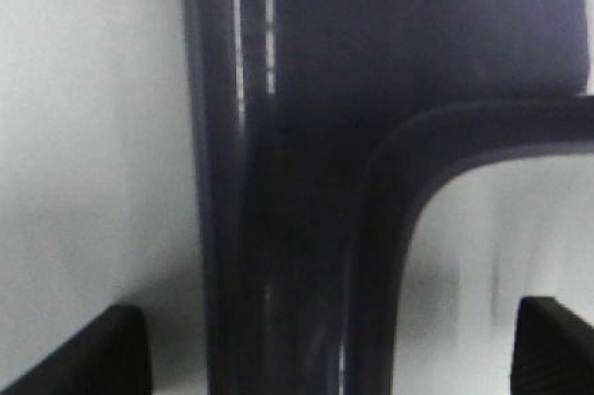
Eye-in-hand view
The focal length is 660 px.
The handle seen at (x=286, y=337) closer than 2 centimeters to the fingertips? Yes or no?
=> Yes
